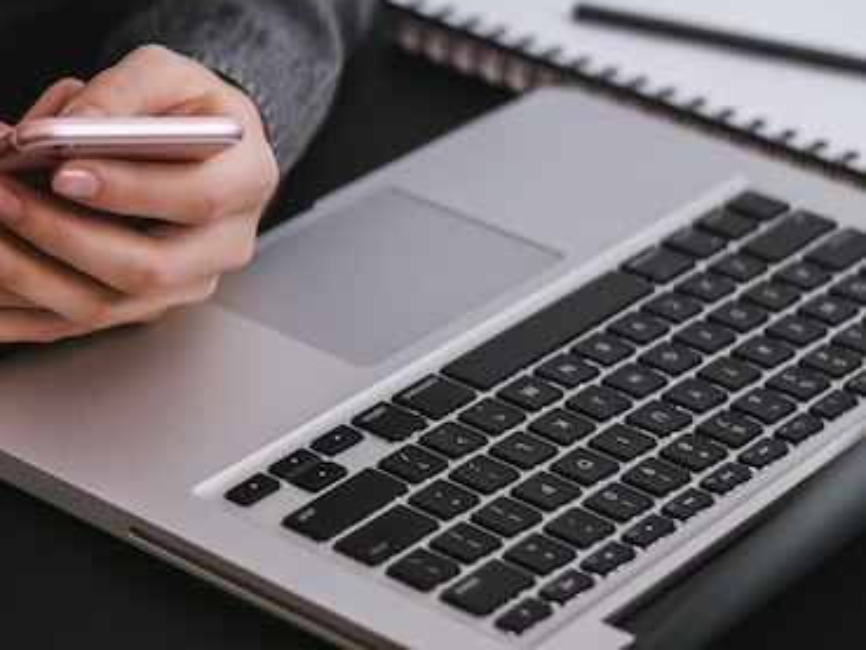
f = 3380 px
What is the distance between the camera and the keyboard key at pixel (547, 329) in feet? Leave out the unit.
4.4
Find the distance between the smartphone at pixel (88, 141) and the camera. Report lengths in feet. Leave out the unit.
4.0
